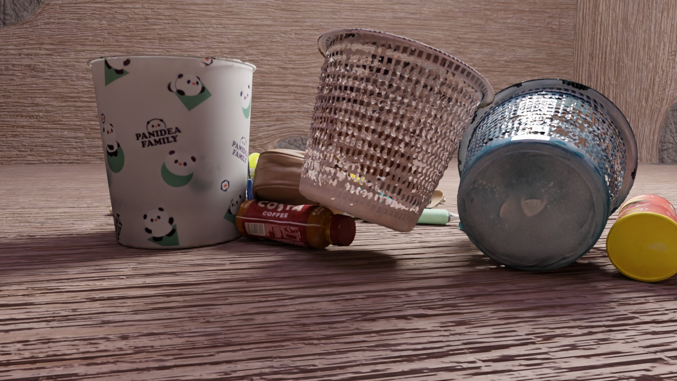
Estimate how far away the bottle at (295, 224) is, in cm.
66.1
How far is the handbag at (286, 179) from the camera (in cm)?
76.2
